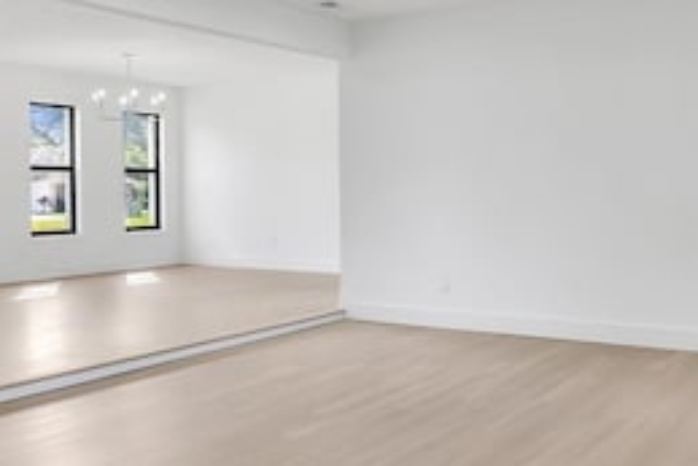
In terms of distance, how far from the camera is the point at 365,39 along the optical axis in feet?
22.7

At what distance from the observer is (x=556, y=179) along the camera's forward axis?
5905mm

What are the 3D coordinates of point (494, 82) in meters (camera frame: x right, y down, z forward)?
(1.14, -1.16, 6.20)

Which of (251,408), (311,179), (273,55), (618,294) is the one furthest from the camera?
(311,179)

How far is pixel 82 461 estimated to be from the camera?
3.54 meters

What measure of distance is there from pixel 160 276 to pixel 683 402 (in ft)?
23.8

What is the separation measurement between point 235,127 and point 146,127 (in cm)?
124

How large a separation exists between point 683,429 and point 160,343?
3540mm

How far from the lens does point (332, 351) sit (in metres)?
5.75

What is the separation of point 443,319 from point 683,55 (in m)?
2.72

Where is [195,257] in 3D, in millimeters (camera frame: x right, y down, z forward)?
(-2061, 335, 11516)

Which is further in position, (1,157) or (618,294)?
(1,157)

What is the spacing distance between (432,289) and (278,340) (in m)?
1.32

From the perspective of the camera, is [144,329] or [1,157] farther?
[1,157]

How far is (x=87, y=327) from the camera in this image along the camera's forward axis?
6567mm

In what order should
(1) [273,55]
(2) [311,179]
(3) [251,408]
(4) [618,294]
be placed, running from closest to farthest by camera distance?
(3) [251,408] < (4) [618,294] < (1) [273,55] < (2) [311,179]

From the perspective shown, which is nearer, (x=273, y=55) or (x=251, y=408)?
(x=251, y=408)

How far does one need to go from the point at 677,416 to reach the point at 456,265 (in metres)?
2.78

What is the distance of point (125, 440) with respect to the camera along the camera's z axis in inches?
151

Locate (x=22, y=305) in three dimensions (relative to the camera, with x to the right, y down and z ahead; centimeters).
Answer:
(-295, 67, 785)

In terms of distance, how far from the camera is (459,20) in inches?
251

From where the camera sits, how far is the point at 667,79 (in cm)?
539

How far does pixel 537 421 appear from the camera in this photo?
3900 mm
